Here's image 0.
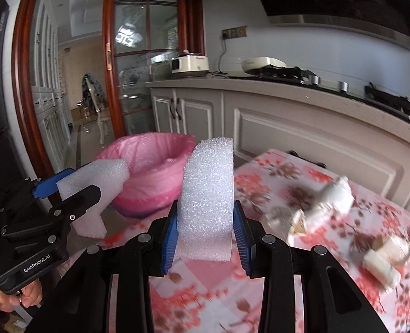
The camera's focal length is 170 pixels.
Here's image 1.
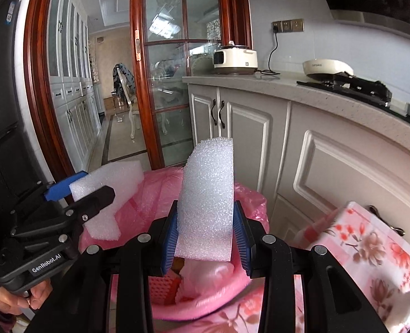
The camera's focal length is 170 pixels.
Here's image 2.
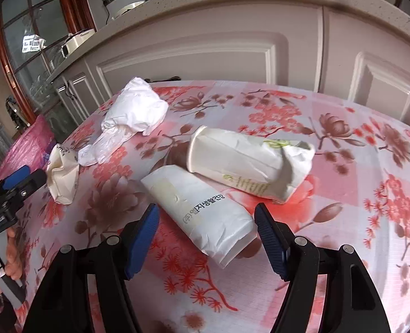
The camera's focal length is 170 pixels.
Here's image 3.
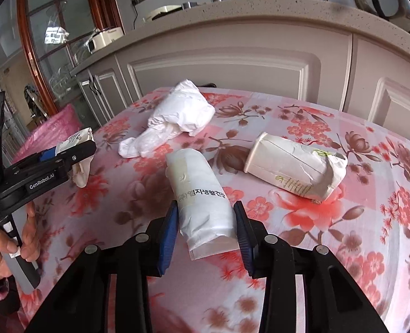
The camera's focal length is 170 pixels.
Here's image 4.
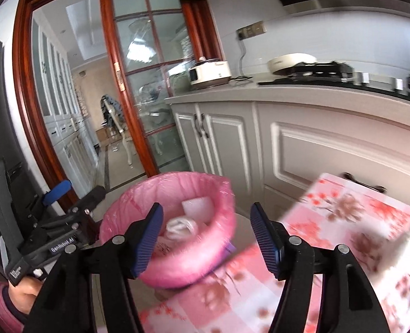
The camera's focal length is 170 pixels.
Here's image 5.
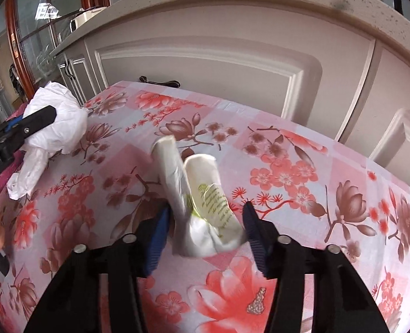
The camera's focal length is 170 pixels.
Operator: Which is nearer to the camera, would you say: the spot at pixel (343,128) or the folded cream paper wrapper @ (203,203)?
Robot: The nearer to the camera, of the spot at pixel (343,128) and the folded cream paper wrapper @ (203,203), is the folded cream paper wrapper @ (203,203).
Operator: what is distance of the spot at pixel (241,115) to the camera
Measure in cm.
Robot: Looking through the camera, the spot at pixel (241,115) is about 22.4 centimeters away.
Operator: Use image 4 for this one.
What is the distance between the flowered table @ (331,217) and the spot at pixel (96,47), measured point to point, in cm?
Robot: As the crow flies, the flowered table @ (331,217) to the spot at pixel (96,47) is 513.8 centimeters.
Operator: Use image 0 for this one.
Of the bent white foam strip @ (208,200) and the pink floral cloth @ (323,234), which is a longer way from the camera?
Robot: As for the bent white foam strip @ (208,200) and the pink floral cloth @ (323,234), the farther away is the pink floral cloth.
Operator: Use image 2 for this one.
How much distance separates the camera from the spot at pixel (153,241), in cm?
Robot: The distance between the lens and the spot at pixel (153,241) is 13.2 centimeters.
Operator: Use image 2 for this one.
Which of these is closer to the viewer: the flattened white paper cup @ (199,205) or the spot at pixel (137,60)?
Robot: Of the flattened white paper cup @ (199,205) and the spot at pixel (137,60), the lower depth value goes to the flattened white paper cup @ (199,205).
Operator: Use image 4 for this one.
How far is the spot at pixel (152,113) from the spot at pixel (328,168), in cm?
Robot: The vector from the spot at pixel (152,113) to the spot at pixel (328,168) has a length of 122.8 centimeters.
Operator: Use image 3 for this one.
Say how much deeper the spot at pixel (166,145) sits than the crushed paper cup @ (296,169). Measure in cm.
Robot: The front-to-back separation from the crushed paper cup @ (296,169) back to the spot at pixel (166,145) is 11.4 centimeters.
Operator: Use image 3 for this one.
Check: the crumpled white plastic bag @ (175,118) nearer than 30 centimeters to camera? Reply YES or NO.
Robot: YES
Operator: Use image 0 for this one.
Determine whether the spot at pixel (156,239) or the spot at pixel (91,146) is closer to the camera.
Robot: Between the spot at pixel (156,239) and the spot at pixel (91,146), the lens is nearest to the spot at pixel (156,239).
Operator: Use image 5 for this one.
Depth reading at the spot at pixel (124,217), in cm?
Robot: Relative to the camera, the spot at pixel (124,217) sits at a depth of 14.2 centimeters.
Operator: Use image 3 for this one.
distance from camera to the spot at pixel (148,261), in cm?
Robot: The spot at pixel (148,261) is at a depth of 6.6 centimeters.
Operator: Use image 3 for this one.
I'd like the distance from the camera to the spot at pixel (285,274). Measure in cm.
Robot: The photo places the spot at pixel (285,274) at a depth of 5.2 centimeters.
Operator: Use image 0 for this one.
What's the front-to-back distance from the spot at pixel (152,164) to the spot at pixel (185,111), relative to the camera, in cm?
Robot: The depth offset of the spot at pixel (185,111) relative to the spot at pixel (152,164) is 39.9 centimeters.
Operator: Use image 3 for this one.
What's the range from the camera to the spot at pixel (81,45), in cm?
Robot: From where the picture was taken, the spot at pixel (81,45) is about 93.0 centimeters away.
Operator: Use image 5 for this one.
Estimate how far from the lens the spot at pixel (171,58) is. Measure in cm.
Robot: The photo places the spot at pixel (171,58) at a depth of 27.9 centimeters.
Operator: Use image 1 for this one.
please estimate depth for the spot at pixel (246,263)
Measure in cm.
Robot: The z-distance from the camera to the spot at pixel (246,263) is 7.0 centimeters.
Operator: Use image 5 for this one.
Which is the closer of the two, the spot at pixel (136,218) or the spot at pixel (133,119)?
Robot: Between the spot at pixel (133,119) and the spot at pixel (136,218), the nearer to the camera turns out to be the spot at pixel (136,218).
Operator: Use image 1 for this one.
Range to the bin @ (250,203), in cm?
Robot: The distance between the lens and the bin @ (250,203) is 20.8 centimeters.
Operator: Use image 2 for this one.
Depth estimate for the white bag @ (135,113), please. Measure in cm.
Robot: The white bag @ (135,113) sits 19.7 centimeters from the camera.
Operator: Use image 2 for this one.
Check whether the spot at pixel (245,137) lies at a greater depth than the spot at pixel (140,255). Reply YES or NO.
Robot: YES
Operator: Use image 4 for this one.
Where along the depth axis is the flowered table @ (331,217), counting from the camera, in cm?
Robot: The distance from the camera to the flowered table @ (331,217) is 24.9 centimeters.
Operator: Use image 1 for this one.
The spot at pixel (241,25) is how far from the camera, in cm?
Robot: From the lens, the spot at pixel (241,25) is about 100.6 centimeters away.
